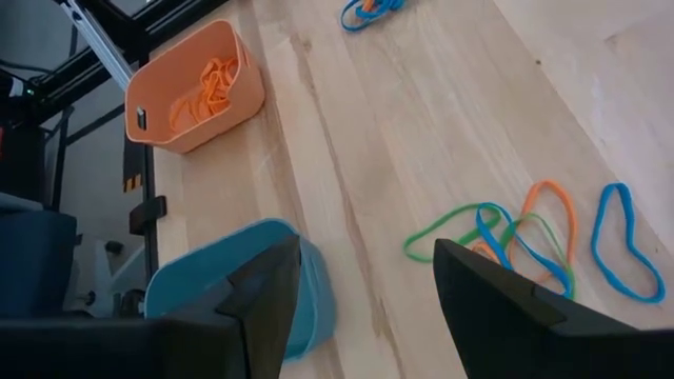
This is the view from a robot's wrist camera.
depth from camera for the surface at 152,30
Measure in inches. Just the number.
19.5
Estimate depth: the surface at 118,128. Measure in inches. Just the number.
75.9
I need to know: is the surface at 585,81 over 8 in from the camera?
Yep.
Depth of the surface at 224,127 from the viewer (inches)? Just the number.
15.0
Estimate the distance between the camera and the surface at 369,267. Measure in inches. Just the number.
11.1
Which of the surface at 395,344 or the surface at 308,64 is the shorter distance from the camera?
surface at 395,344
What's the spatial distance between the surface at 585,81 and the surface at 152,30 (inches)? Just the number.
21.3
